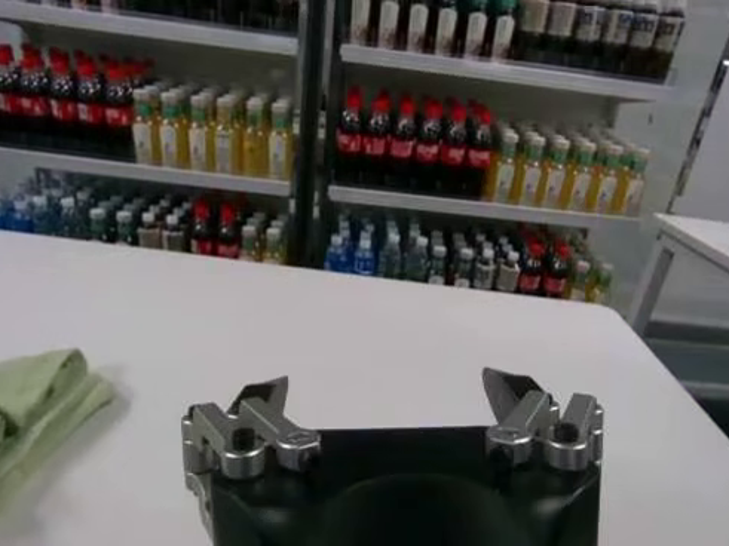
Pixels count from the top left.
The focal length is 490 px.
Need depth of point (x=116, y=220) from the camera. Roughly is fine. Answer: It's about 142 centimetres away.
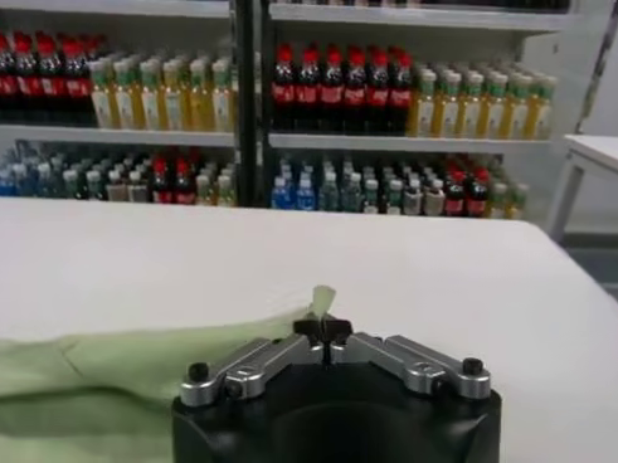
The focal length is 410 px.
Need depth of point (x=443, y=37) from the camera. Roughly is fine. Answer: It's about 146 centimetres away.
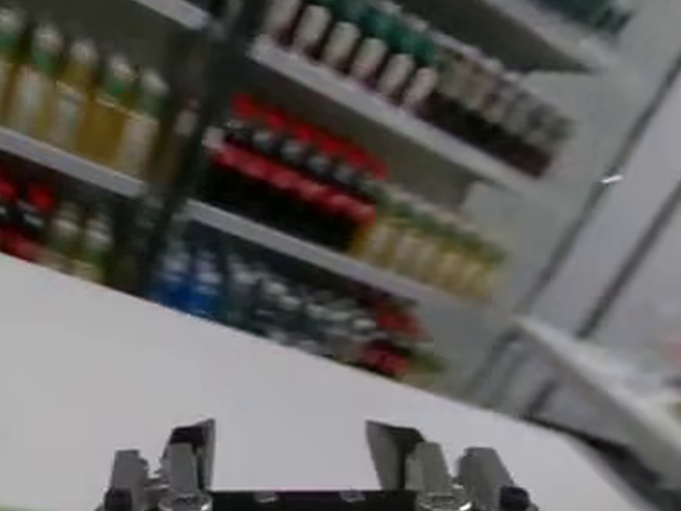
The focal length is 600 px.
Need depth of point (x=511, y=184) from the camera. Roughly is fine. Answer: It's about 162 centimetres away.
